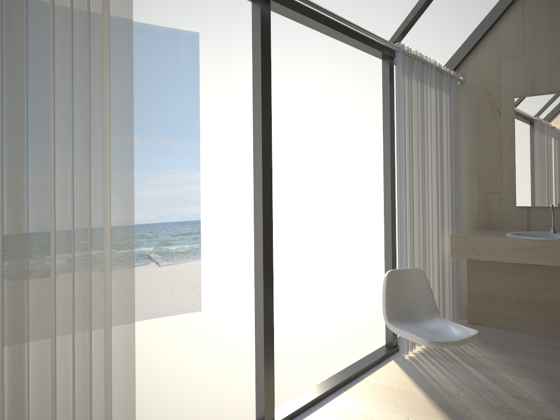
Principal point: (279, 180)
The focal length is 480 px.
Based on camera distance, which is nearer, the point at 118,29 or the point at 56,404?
the point at 56,404

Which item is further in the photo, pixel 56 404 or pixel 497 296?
pixel 497 296

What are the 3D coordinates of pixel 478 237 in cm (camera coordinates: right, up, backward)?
(147, -42, -358)

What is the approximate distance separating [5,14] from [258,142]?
1.19 meters

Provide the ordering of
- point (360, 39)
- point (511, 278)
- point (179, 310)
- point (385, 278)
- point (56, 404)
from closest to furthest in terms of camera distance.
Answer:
point (56, 404) → point (385, 278) → point (360, 39) → point (511, 278) → point (179, 310)

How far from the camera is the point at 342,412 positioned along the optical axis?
2.47 meters

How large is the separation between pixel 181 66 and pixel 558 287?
11584mm

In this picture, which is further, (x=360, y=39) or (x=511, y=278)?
(x=511, y=278)

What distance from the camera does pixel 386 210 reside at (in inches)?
133

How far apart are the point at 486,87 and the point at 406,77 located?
3.83 ft

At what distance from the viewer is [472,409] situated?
2.49m

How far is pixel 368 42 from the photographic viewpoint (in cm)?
309

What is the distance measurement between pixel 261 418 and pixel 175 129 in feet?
38.1

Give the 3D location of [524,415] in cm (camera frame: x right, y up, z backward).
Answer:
(122, -117, -241)

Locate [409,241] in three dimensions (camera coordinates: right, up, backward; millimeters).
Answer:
(875, -409, -3276)

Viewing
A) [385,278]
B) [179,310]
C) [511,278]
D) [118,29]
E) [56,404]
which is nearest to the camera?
[56,404]

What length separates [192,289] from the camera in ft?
44.2

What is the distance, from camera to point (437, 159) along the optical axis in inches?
145

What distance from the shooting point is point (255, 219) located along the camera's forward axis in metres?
2.29

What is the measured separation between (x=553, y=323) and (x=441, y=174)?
1.37 metres

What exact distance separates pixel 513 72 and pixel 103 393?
149 inches

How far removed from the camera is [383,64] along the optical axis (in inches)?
133

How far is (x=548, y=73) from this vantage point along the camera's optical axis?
3776 millimetres
